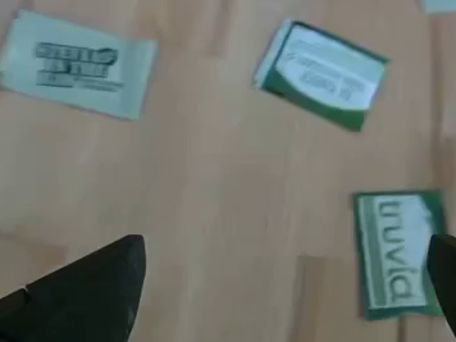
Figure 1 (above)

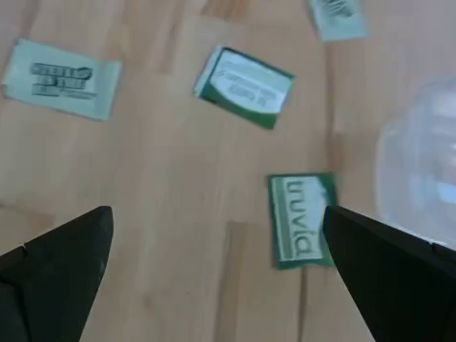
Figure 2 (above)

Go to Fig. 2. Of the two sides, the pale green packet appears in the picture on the left.
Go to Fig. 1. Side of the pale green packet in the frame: left.
